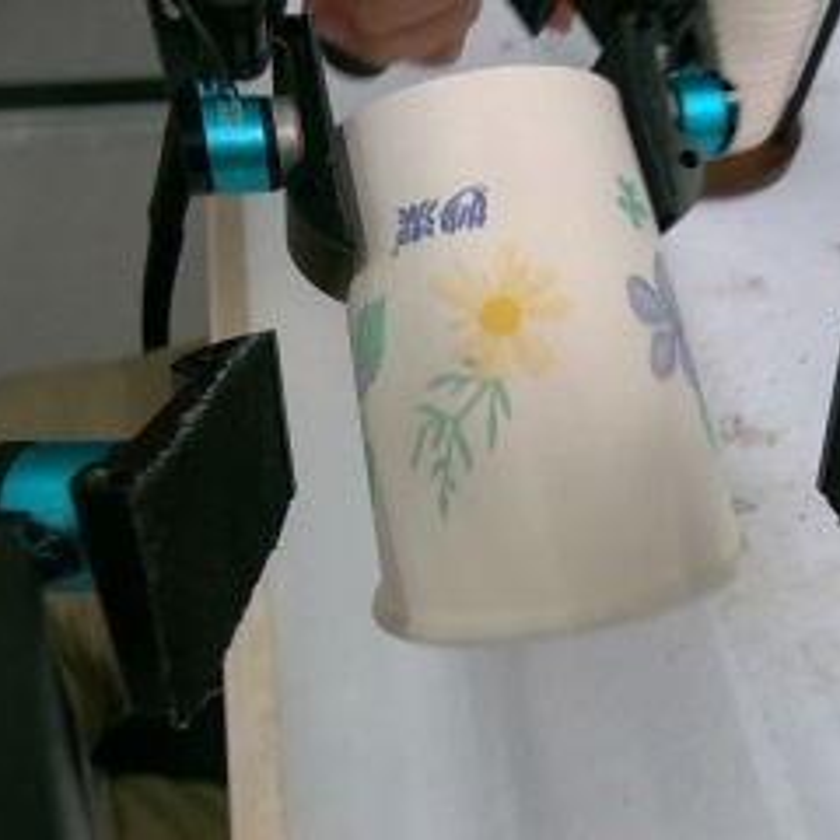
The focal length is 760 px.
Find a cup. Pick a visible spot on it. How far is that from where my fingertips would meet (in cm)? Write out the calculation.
Where the fingertips would meet: pixel (556, 463), depth ≈ 11.2 cm
Cup: pixel (554, 523), depth ≈ 11.5 cm
Forward = object depth - fingertip depth = 11.5 - 11.2 = 0.3 cm
Right of the fingertips ≈ 0.0 cm
Down from the fingertips ≈ 0.9 cm
Total distance = sqrt(forward^2 + right^2 + down^2) = sqrt(0.3^2 + 0.0^2 + 0.9^2) = 0.9 cm
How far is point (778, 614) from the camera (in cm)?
24.6
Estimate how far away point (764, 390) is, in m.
0.295
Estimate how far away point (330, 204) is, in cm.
13.5
